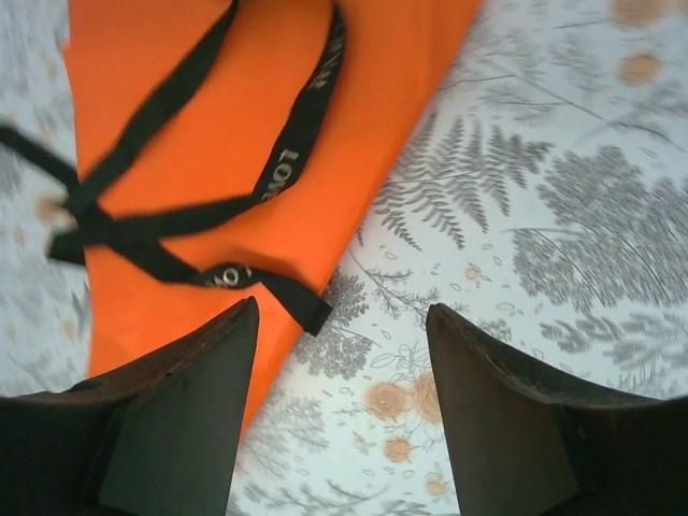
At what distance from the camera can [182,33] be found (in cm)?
29.5

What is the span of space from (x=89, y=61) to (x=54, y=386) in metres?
0.32

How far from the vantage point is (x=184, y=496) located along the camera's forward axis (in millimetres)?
84

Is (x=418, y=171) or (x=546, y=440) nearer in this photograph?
(x=546, y=440)

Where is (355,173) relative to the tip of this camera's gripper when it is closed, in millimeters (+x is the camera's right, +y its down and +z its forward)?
(8, -74, 131)

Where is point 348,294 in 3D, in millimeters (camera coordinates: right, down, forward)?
(2, 29, 325)

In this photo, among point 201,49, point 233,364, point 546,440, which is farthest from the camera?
point 201,49

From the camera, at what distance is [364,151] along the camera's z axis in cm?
27.7

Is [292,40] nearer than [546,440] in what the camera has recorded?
No

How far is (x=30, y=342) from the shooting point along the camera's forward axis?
16.95 inches

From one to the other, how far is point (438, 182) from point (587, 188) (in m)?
0.10

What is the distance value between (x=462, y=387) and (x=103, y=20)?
0.36 metres

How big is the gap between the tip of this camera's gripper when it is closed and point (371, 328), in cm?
17.7

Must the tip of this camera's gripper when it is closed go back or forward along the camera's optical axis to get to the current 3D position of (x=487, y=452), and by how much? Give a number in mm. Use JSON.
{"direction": "back", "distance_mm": 63}

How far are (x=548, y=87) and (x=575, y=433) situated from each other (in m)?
0.28

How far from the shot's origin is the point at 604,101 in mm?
265

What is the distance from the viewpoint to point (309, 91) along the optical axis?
0.875 ft

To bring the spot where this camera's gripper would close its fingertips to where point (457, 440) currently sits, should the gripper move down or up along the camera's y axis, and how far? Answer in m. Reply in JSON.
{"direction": "down", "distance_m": 0.030}

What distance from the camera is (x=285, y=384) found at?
0.35 metres

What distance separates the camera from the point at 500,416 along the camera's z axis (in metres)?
0.08

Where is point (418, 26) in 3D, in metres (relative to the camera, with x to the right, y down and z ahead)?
(0.044, -0.140, 0.256)

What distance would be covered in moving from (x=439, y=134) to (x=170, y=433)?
268 millimetres

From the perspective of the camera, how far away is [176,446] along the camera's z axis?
0.08 metres

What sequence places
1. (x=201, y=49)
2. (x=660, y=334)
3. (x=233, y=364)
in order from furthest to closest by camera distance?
(x=201, y=49) > (x=660, y=334) > (x=233, y=364)

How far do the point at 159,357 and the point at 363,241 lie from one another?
0.770ft

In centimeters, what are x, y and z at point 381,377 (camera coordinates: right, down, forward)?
(2.7, 9.3, 32.2)

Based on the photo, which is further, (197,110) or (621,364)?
(197,110)
